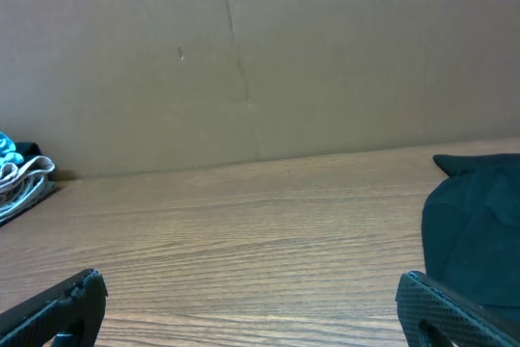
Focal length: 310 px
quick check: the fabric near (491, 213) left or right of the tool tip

Right.

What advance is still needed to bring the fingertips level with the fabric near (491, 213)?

~9.3 inches.

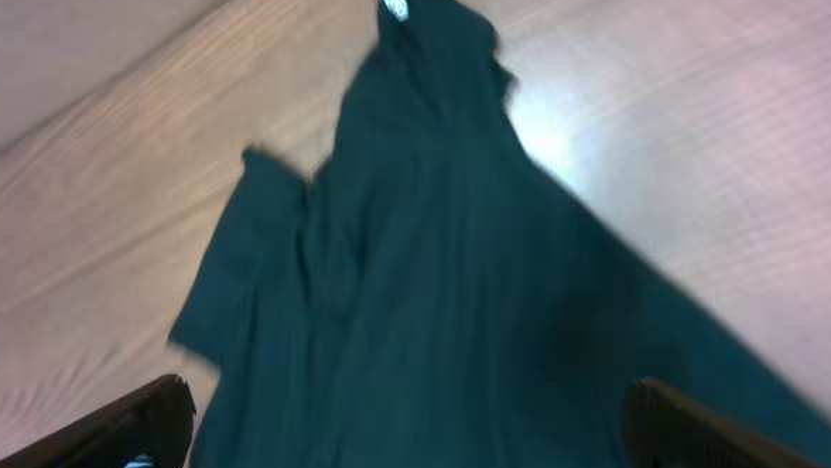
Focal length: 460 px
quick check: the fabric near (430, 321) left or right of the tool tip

Right.

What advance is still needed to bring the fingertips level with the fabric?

~9.8 inches.

